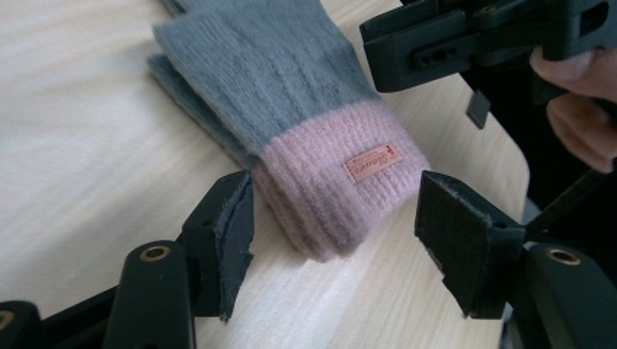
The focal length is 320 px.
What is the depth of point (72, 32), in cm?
12.8
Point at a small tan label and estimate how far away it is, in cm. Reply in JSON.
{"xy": [373, 160], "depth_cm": 15.2}
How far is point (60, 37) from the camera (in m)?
0.125
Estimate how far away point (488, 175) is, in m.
0.260
